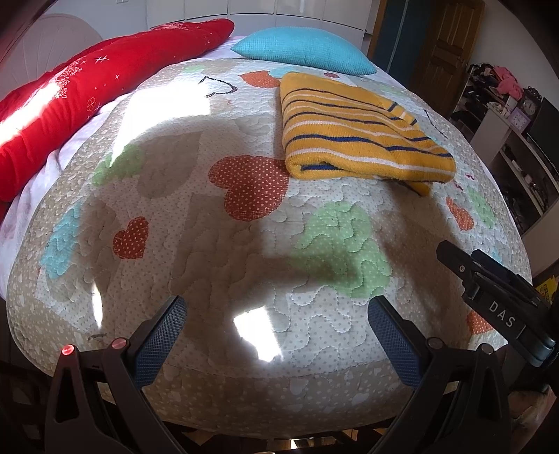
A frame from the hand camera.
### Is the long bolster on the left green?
No, it's red.

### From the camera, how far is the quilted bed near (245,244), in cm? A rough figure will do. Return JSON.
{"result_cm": 17}

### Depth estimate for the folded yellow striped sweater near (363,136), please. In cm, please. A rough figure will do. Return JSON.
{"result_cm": 19}

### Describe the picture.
A black gripper reaches over a bed with a patterned quilt, where a yellow striped garment lies near a blue pillow and a long red cushion, with a wooden door and cluttered shelves in the background.

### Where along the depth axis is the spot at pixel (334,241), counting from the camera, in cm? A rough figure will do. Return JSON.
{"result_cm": 18}

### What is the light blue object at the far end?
It is a pillow.

